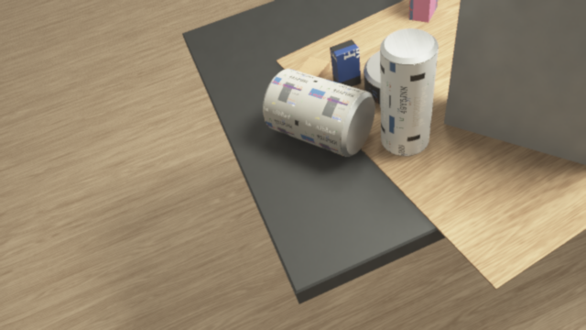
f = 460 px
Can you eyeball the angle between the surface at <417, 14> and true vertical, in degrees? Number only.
0
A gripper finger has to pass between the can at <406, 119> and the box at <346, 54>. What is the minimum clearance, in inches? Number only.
3.5
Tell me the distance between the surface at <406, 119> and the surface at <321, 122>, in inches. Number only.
3.4
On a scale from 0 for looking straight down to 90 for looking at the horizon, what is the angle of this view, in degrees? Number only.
41
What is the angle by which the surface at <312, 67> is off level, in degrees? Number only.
0
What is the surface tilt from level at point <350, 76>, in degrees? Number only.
90
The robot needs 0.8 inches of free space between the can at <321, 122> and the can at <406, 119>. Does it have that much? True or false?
false
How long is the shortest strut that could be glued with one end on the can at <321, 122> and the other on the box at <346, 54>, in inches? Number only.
1.5
